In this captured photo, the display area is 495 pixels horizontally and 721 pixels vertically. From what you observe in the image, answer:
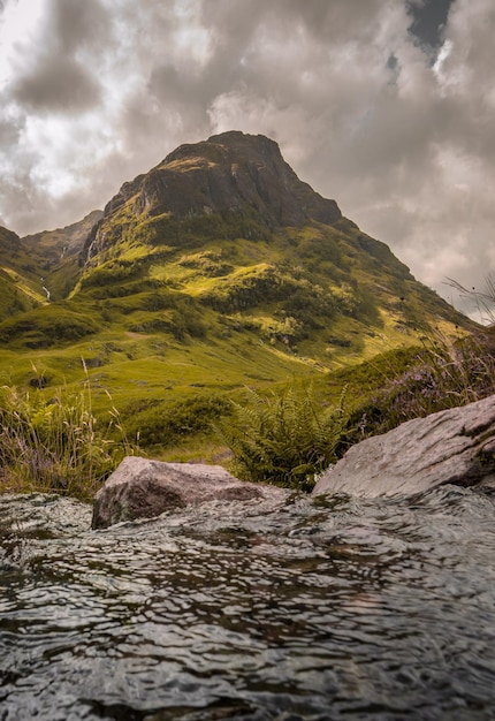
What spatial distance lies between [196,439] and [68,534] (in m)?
14.9

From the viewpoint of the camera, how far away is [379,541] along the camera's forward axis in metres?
4.18

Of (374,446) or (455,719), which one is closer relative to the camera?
(455,719)

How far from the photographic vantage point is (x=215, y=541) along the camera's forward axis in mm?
4758

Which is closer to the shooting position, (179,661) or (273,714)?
(273,714)

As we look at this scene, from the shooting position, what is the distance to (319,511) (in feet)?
18.8

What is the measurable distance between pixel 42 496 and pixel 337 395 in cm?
911

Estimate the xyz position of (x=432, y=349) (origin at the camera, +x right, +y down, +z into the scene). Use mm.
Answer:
(3547, -210, 8906)

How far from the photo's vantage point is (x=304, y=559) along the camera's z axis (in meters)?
3.86

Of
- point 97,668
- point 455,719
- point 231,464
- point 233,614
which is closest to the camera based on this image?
point 455,719

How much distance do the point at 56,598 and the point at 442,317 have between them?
7.08 m

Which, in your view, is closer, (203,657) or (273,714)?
(273,714)

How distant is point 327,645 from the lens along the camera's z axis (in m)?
2.33

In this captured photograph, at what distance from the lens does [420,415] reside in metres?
8.61

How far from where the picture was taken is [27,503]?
8.28 meters

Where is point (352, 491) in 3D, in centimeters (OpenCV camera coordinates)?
(155, 192, 683)

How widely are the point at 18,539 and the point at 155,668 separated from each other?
4.06 m

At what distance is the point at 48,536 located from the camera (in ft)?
18.8

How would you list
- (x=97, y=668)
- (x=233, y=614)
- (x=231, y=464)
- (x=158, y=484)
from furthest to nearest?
(x=231, y=464) → (x=158, y=484) → (x=233, y=614) → (x=97, y=668)

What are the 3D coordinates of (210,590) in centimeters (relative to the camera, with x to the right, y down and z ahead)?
(-27, 163, 329)

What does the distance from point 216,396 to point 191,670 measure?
21.3 meters

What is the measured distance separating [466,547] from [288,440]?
5682 mm

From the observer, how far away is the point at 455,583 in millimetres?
3049
